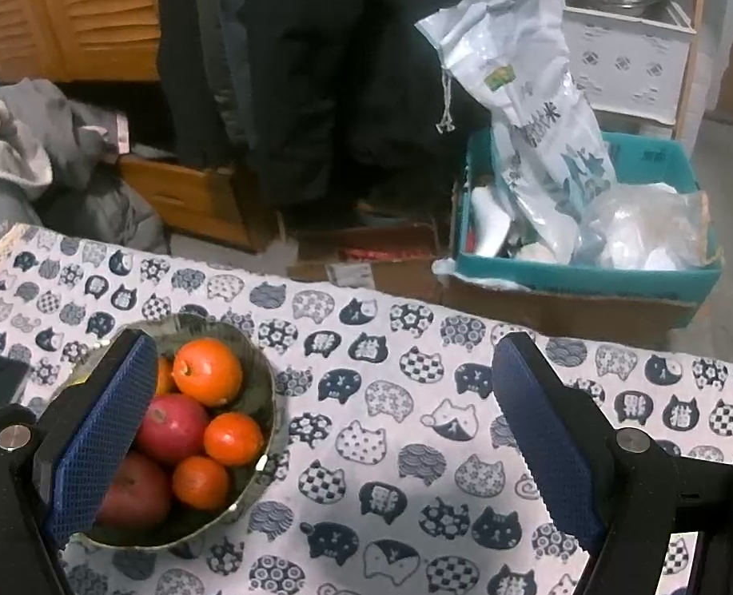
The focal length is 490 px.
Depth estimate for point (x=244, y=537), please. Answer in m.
Roughly 0.354 m.

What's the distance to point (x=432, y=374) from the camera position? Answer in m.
Roughly 0.446 m.

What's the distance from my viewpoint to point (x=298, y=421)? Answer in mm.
Roughly 424 mm.

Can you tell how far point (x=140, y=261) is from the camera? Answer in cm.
Roughly 55.6 cm.

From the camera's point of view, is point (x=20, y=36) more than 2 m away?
No.

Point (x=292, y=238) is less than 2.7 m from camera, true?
Yes.

